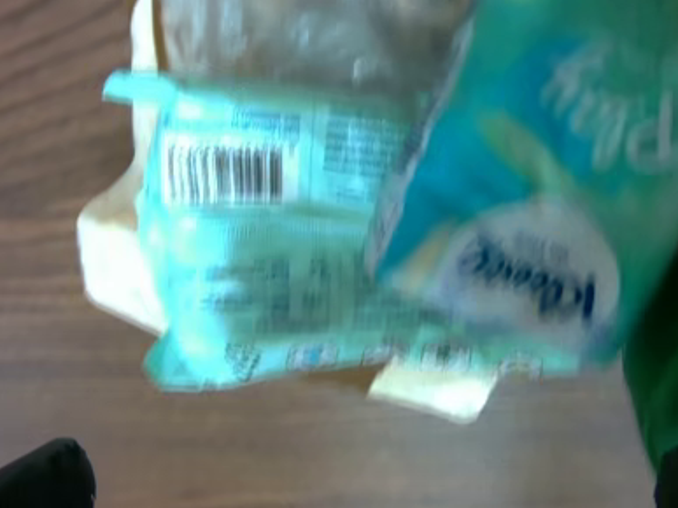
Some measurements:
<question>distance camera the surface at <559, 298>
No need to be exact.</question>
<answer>about 102 mm</answer>
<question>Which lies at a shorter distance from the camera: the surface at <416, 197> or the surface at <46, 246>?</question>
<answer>the surface at <416, 197></answer>
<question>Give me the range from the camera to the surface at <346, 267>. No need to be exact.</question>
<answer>about 134 mm</answer>
